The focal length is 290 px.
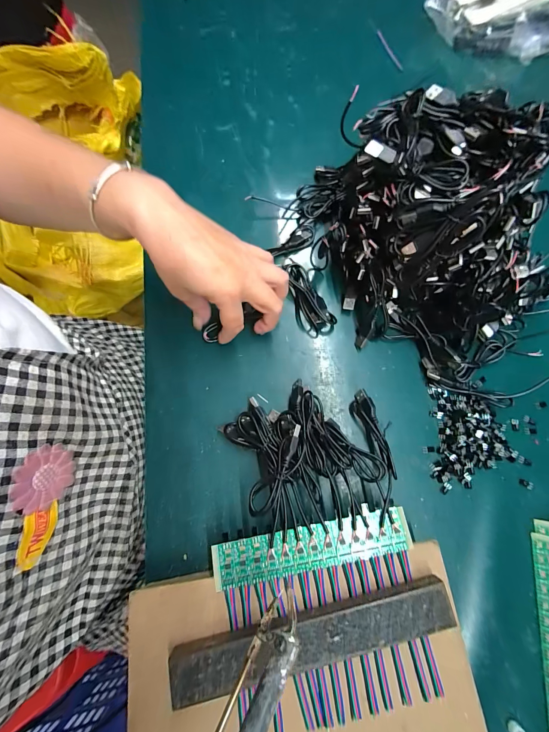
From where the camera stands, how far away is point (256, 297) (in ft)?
0.898

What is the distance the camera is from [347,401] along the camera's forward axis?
317mm

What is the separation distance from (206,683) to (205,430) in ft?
0.606

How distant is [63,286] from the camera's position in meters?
0.434

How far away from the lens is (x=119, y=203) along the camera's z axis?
0.746 ft

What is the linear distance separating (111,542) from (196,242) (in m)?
0.259

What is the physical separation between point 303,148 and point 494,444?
0.448 meters

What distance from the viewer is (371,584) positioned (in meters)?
0.238

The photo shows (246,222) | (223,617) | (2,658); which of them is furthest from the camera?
(246,222)

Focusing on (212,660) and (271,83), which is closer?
(212,660)

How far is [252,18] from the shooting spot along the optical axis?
1.607ft

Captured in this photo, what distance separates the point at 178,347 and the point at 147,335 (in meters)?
0.034

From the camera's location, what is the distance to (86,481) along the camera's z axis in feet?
0.717

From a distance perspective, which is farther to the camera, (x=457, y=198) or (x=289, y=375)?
(x=289, y=375)

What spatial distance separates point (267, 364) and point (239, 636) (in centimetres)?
23.0

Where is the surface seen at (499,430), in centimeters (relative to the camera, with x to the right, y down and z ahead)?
(23.5, 6.7, 30.1)

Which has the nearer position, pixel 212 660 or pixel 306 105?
pixel 212 660

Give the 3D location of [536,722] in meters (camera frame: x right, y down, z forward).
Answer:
(0.215, 0.291, 0.240)

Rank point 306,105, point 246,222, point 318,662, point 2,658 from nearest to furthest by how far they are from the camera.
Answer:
point 2,658 → point 318,662 → point 246,222 → point 306,105

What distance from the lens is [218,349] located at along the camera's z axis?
33.0 cm

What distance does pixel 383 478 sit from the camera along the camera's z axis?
0.858ft

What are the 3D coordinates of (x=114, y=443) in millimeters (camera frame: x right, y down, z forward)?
(-123, 59, 229)

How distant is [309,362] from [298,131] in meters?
0.356
